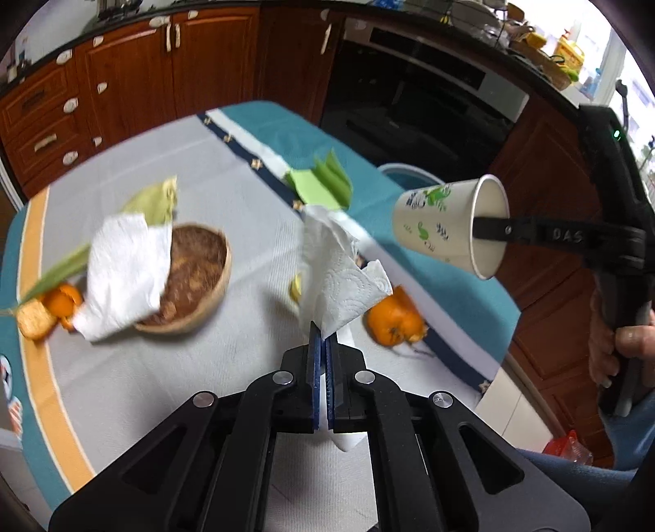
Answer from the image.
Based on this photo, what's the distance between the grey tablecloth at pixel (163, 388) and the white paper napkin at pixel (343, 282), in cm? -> about 15.5 cm
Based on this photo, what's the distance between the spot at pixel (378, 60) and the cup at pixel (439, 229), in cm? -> about 68.5 cm
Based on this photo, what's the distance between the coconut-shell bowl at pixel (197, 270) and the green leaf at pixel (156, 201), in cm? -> about 9.4 cm
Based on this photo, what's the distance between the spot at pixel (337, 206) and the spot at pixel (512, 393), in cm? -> about 100.9 cm
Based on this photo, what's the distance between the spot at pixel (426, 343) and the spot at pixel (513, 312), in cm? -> about 15.2 cm
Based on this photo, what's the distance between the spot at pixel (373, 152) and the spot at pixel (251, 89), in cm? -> about 75.4 cm
